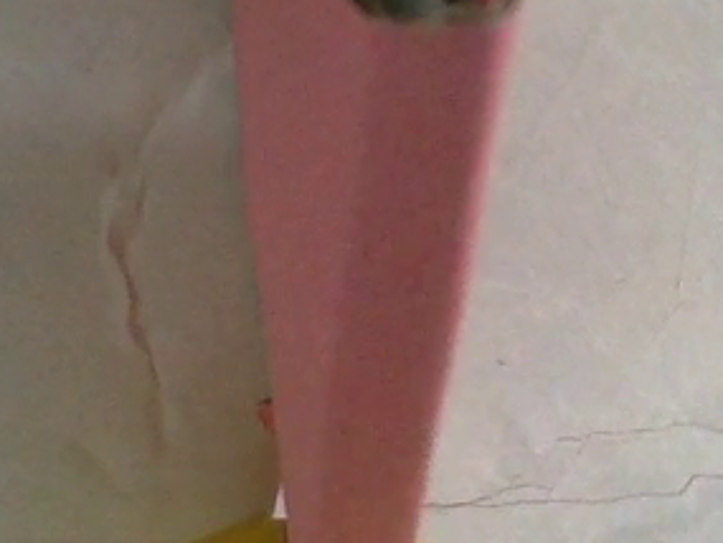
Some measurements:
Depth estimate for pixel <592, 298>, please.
roughly 155 mm
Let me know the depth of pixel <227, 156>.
roughly 131 mm
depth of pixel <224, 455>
roughly 138 mm
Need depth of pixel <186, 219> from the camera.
roughly 131 mm
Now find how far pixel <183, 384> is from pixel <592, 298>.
roughly 64 mm
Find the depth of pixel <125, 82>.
roughly 126 mm
